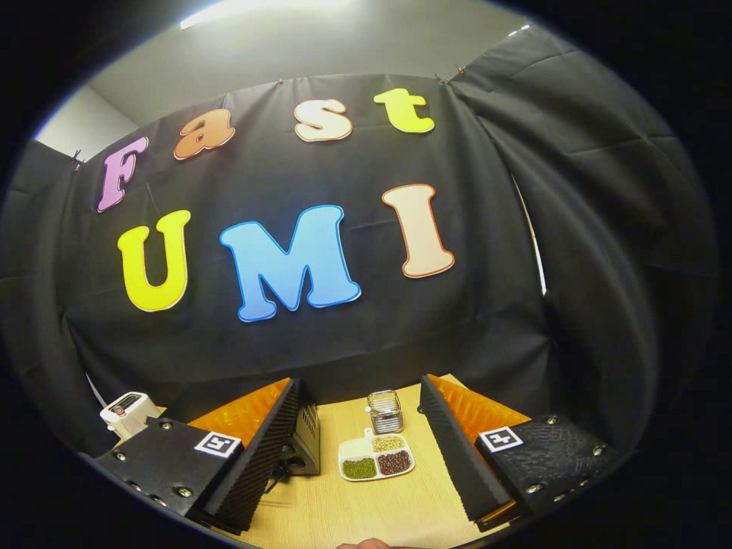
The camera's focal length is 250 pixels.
Q1. Along the viewing direction, how far away is the oven at pixel x=304, y=450?
A1. ~32.0 cm.

Q2. Could you tell me how far apart the oven at pixel x=304, y=450 and point x=244, y=224 really are?
A2. ~62.3 cm.

Q3. Give me the depth of point x=338, y=249.
A3. ~64.9 cm.

Q4. Does point x=246, y=299 sit beyond the 40 cm mark from the camera?
A4. Yes.

Q5. Tell me the distance from the viewpoint to point x=244, y=224.
A5. ~59.6 cm.

